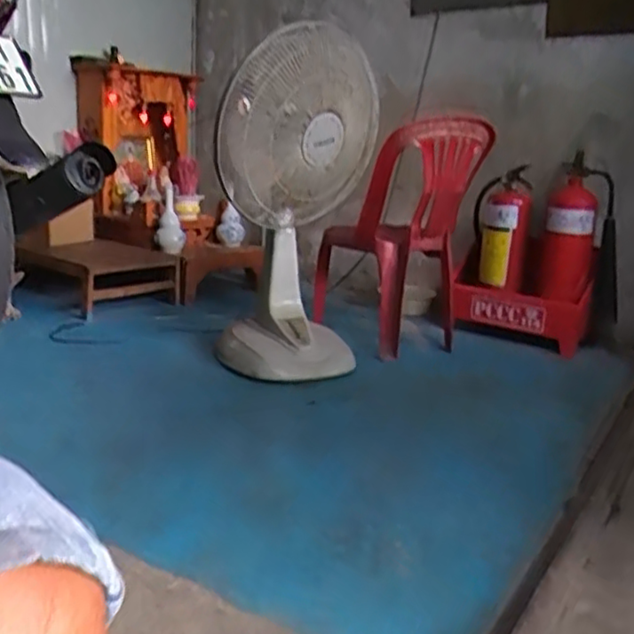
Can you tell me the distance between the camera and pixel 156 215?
1.996 m

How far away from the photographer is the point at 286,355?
1.523 meters

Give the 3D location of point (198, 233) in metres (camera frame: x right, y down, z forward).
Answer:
(-0.382, -0.270, 2.164)

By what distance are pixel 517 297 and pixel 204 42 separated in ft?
4.157

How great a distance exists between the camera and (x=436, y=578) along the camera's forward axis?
2.869ft

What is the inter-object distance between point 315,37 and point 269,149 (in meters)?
0.214

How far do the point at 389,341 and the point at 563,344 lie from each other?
487 mm

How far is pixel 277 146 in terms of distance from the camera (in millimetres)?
1300

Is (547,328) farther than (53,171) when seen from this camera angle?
Yes

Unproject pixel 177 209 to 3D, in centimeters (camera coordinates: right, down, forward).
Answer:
(-43.5, -33.5, 209.0)

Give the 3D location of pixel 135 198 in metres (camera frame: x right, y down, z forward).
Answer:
(-0.563, -0.368, 2.085)

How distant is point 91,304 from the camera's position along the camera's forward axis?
5.751ft

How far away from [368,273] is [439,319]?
29.4cm

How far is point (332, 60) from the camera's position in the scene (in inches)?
47.13

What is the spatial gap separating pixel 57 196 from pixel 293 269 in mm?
539

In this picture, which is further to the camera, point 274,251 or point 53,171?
point 274,251

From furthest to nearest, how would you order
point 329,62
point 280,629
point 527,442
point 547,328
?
point 547,328 > point 527,442 > point 329,62 > point 280,629

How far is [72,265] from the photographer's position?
5.893 feet

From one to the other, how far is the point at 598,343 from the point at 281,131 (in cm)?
106.8

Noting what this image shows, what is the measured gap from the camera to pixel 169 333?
1749 mm

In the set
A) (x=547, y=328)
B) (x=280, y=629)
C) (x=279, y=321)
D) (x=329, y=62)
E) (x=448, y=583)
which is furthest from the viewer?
(x=547, y=328)

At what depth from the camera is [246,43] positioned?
2.034 m

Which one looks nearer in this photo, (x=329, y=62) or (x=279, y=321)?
(x=329, y=62)
